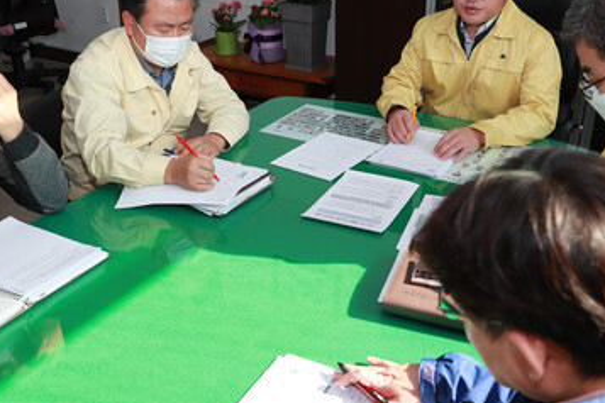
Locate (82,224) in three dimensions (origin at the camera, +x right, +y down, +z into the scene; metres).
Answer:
(-0.51, 0.05, 1.56)

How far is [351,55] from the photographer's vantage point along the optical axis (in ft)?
11.5

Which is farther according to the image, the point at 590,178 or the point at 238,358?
the point at 238,358

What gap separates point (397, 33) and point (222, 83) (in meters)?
1.47

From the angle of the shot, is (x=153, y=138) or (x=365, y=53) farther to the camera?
(x=365, y=53)

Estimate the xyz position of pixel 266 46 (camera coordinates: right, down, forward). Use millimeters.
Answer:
(-204, -891, 3815)

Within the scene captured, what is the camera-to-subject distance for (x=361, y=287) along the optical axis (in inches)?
51.5

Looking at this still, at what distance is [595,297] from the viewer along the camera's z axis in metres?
0.61

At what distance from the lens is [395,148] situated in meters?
1.93

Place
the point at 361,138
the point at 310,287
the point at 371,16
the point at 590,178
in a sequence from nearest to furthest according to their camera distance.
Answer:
the point at 590,178, the point at 310,287, the point at 361,138, the point at 371,16

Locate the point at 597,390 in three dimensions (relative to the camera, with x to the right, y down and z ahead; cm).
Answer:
(31, 20, 70)

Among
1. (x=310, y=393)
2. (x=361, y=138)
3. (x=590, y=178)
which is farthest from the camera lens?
(x=361, y=138)

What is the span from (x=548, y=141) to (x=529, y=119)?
0.11 metres

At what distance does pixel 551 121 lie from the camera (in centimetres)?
207

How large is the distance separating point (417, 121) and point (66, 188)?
1.06 m

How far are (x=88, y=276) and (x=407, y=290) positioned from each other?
0.63 metres

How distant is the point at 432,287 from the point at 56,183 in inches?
38.5

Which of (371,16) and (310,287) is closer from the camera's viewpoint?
(310,287)

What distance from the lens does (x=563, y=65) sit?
224cm

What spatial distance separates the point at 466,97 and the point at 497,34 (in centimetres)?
24

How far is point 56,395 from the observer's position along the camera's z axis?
3.41ft

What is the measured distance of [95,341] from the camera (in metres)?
1.16

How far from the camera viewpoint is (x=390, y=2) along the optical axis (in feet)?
10.9
